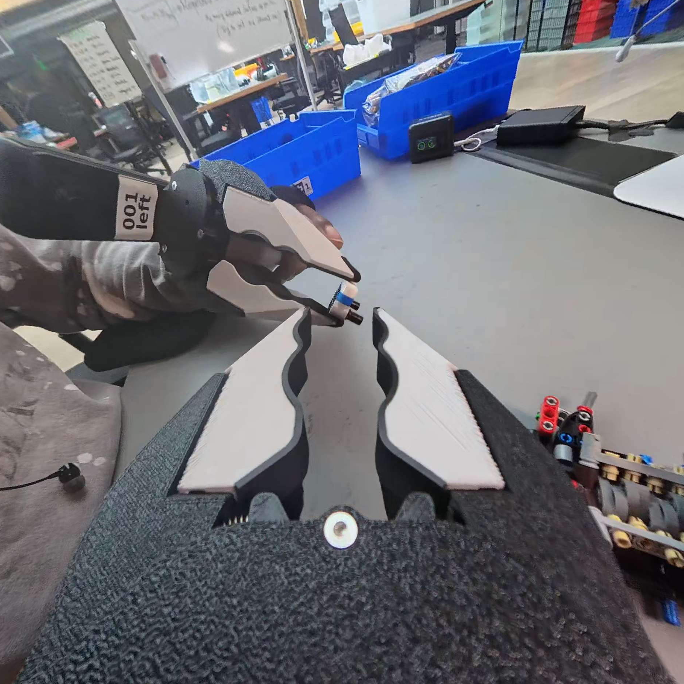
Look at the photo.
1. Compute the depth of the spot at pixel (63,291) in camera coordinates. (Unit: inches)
12.0 in.
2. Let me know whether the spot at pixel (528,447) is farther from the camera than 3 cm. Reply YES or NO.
YES.
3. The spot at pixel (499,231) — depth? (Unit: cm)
33.5 cm.
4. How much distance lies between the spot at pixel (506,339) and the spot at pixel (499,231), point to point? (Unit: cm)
16.5 cm.
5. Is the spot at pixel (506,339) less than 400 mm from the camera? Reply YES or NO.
YES.
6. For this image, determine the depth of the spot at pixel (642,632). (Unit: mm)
45 mm.
